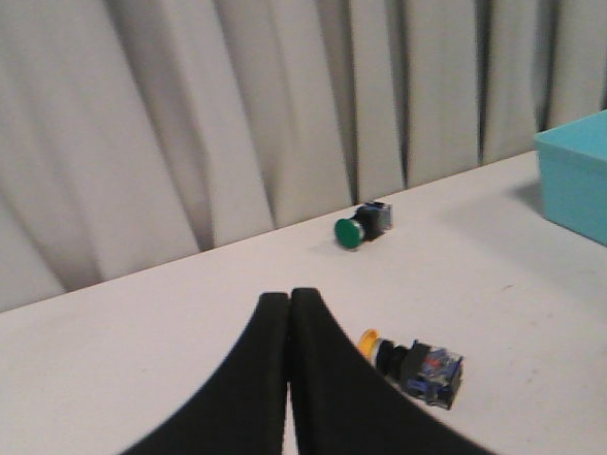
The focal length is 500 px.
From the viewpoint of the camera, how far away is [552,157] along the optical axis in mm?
538

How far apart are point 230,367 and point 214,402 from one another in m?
0.011

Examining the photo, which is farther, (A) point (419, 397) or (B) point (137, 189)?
(B) point (137, 189)

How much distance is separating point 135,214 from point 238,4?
26.5 cm

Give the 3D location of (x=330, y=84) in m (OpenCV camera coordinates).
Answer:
(0.033, -0.174, 0.607)

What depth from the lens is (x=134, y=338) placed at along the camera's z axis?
52.2 centimetres

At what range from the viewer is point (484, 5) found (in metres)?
0.642

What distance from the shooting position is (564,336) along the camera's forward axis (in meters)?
0.433

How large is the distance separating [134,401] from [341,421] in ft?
1.390

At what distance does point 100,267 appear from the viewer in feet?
2.030

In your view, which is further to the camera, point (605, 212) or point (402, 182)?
point (402, 182)

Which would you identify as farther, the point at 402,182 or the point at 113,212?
the point at 402,182

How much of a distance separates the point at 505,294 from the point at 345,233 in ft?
0.600

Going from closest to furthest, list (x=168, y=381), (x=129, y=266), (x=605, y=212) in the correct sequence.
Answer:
(x=168, y=381) → (x=605, y=212) → (x=129, y=266)

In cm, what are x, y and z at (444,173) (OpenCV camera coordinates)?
(20.1, -7.7, 72.0)

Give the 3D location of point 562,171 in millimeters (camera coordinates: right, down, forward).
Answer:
(272, -59, 536)

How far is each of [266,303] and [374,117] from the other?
55.3 centimetres

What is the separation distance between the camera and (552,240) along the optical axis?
0.557 metres

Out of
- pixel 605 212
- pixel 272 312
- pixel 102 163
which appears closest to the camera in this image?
pixel 272 312

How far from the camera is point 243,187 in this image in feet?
2.058

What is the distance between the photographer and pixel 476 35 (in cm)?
64.6

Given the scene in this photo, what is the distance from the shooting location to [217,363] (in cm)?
47.1

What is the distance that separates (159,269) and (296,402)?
1.850ft
